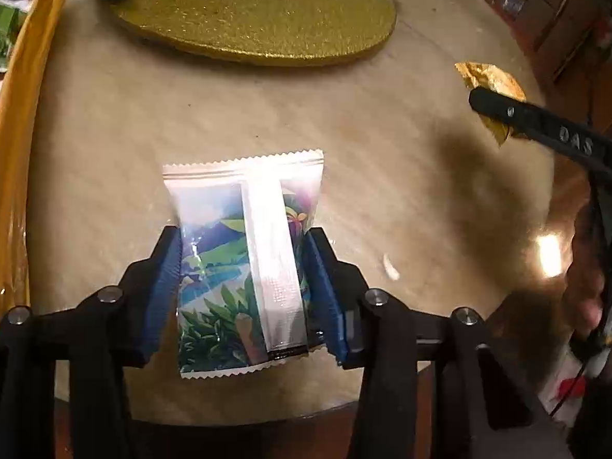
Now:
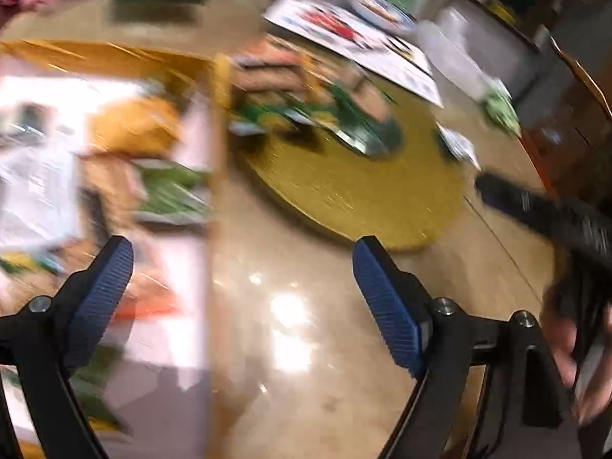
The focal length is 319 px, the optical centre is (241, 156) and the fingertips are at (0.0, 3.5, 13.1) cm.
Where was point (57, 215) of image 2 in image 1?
out of view
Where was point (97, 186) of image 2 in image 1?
out of view
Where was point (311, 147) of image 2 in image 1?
out of view
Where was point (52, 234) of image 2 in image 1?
out of view
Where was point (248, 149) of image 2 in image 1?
[114, 2]
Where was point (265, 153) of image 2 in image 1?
[131, 0]
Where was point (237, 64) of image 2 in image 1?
out of view
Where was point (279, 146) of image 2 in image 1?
out of view
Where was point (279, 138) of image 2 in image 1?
out of view
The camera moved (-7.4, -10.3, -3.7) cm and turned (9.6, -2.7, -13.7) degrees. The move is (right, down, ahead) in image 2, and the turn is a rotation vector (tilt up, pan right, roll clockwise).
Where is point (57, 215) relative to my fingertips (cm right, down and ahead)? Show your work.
Same point in image 1: out of view, so can't triangulate
Estimated depth: about 16.7 cm
Right of the camera: about -11.1 cm
Down from the camera: about 3.6 cm
From the fingertips = (right, down, depth) - fingertips = (-11.1, 3.6, 16.7) - (0.0, 3.5, 13.1) = (-11.1, 0.1, 3.6) cm
Between the fingers? no
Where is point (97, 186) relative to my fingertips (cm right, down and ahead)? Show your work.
Same point in image 1: out of view, so can't triangulate
Estimated depth: about 19.2 cm
Right of the camera: about -9.4 cm
Down from the camera: about 2.0 cm
From the fingertips = (right, down, depth) - fingertips = (-9.4, 2.0, 19.2) - (0.0, 3.5, 13.1) = (-9.4, -1.5, 6.1) cm
Between the fingers? no
